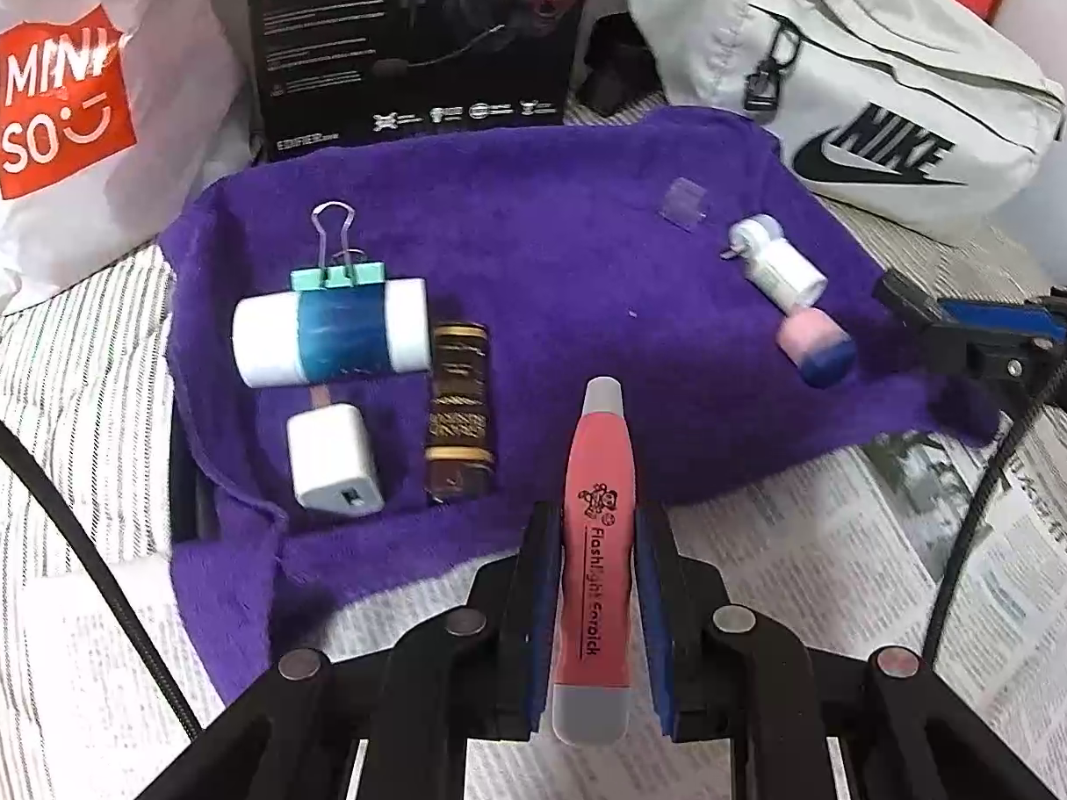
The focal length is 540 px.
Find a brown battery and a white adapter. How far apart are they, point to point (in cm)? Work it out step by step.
Brown battery: pixel (458, 419), depth ≈ 18.8 cm
White adapter: pixel (335, 461), depth ≈ 15.3 cm
Gap across the image ≈ 3.4 cm
Depth gap = 18.8 - 15.3 = 3.5 cm
Straight-line distance = sqrt(gap across the image^2 + depth gap^2) = sqrt(3.4^2 + 3.5^2) = 4.9 cm
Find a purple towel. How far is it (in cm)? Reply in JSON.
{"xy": [569, 245], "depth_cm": 27.1}
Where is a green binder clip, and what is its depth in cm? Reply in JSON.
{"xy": [336, 271], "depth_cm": 20.7}
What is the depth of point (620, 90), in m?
0.382
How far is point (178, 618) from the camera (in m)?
0.132
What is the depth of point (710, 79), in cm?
31.3
